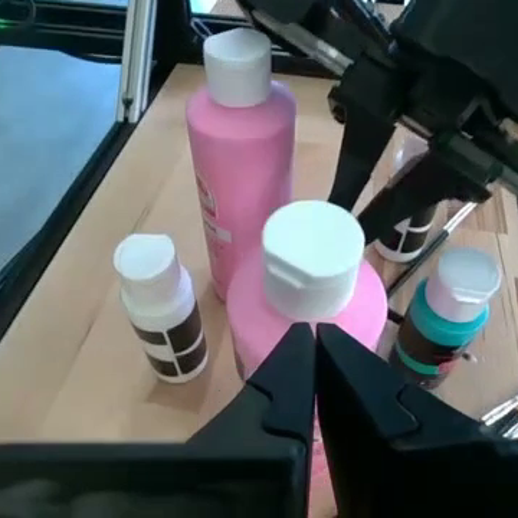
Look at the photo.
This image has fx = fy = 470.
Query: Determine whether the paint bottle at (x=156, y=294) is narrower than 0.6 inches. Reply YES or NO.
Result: NO
